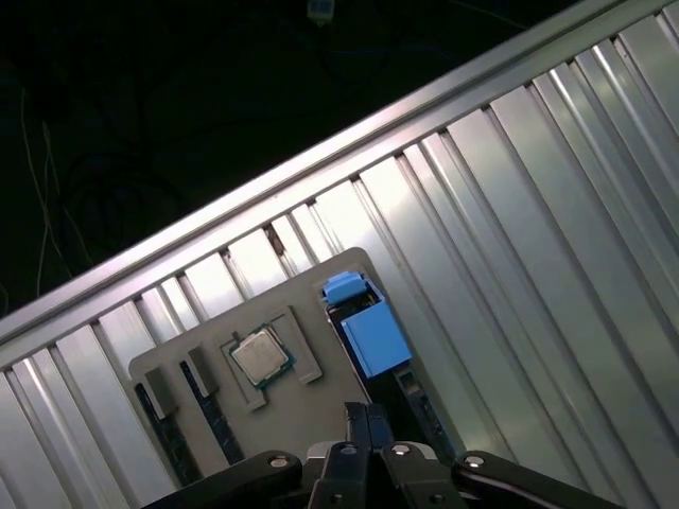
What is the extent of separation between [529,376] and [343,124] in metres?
0.943

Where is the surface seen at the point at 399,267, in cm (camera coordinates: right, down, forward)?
(4.7, 0.6, 33.2)

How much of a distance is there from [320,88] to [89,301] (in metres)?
0.958

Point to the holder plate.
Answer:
(318, 277)

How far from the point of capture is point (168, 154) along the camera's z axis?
1141 mm

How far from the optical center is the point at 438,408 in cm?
32.3

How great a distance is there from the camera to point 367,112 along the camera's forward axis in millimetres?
1140

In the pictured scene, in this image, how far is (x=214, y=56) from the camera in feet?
3.748

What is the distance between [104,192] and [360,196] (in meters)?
1.056

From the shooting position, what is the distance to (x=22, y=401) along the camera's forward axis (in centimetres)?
33.3

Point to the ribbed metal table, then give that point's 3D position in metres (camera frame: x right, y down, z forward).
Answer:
(530, 233), at (0.152, -0.021, 0.331)

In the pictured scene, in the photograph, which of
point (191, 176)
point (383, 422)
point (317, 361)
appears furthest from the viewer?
point (191, 176)

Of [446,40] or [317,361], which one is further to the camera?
[446,40]

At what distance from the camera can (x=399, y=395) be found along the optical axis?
176 mm

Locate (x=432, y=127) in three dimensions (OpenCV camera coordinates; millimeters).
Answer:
(74, -106, 333)

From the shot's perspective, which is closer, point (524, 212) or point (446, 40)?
point (524, 212)

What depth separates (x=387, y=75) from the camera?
1.140m

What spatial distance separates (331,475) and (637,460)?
1.124ft

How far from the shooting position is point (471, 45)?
3.746 ft
